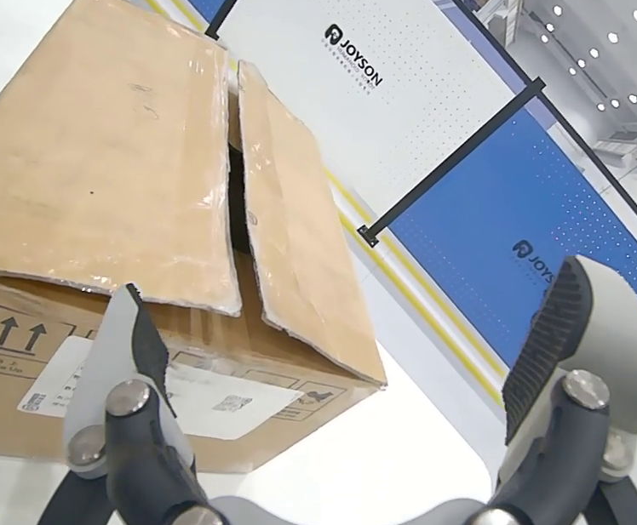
range to point [484, 361] - 2.35 meters
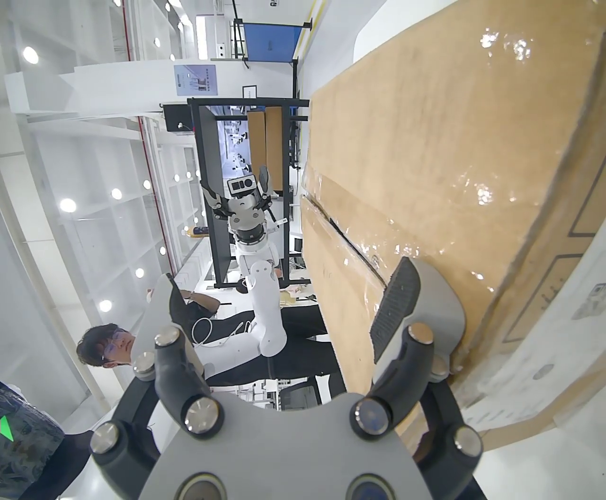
range to point [391, 63] - 0.10 meters
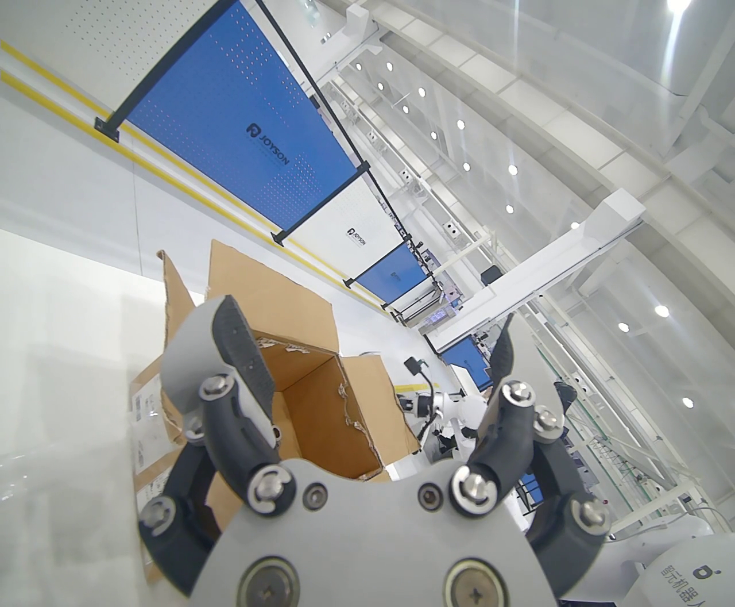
range to point [269, 221] - 2.74 meters
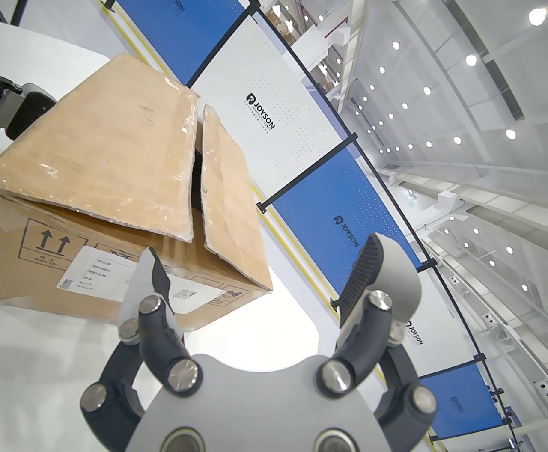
range to point [302, 232] - 2.36 meters
